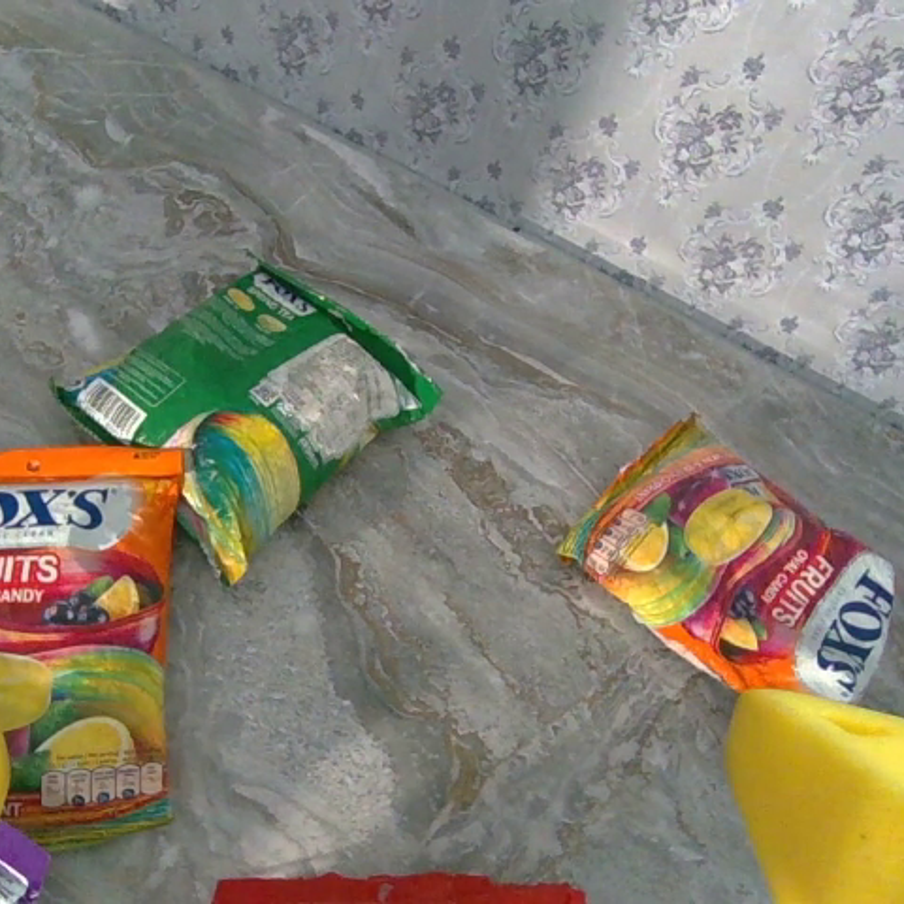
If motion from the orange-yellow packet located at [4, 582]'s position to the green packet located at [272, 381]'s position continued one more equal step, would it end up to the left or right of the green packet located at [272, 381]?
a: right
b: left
a
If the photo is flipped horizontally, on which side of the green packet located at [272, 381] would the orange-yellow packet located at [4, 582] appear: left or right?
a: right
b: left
a
